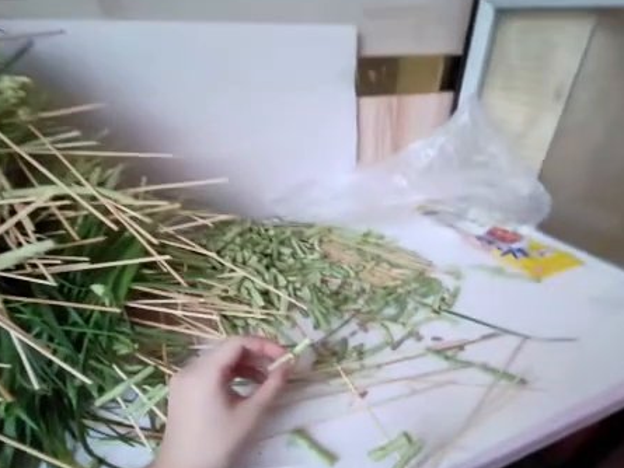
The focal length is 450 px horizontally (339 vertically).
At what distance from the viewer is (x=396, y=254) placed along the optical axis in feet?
2.082

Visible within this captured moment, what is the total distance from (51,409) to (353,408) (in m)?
0.248

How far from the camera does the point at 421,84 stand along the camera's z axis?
0.960 m

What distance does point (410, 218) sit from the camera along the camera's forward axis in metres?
0.755

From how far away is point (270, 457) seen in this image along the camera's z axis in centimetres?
33.0

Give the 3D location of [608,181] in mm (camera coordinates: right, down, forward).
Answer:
(465, -109, 680)

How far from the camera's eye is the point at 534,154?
662 millimetres

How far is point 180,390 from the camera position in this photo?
0.292 m

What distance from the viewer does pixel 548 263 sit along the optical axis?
1.975 ft

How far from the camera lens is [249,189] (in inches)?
29.46

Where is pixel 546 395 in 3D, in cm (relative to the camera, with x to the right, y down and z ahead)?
(21.4, 19.5, 37.4)

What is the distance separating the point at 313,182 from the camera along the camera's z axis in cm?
75.5

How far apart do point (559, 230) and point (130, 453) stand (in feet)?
2.264

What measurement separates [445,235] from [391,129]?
0.267 meters

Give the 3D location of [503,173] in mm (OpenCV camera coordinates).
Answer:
(262, -108, 603)
